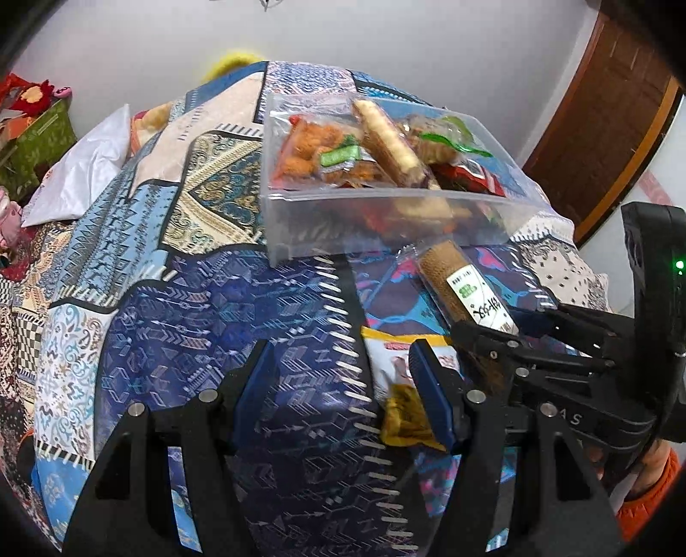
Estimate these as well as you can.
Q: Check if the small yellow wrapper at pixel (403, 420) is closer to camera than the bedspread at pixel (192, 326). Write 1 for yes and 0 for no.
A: 1
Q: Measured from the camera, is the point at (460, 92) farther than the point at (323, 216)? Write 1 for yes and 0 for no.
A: 1
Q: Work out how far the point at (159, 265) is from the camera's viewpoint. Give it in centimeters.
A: 17.1 centimetres.
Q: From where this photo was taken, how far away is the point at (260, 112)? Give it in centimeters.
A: 30.0 centimetres.
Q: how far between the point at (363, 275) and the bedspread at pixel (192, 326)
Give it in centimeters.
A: 13.0 centimetres.
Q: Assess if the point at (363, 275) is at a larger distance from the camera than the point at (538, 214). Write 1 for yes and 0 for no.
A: 0
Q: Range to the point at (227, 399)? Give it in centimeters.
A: 7.2 centimetres.
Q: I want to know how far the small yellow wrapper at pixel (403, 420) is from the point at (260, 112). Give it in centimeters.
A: 38.1 centimetres.
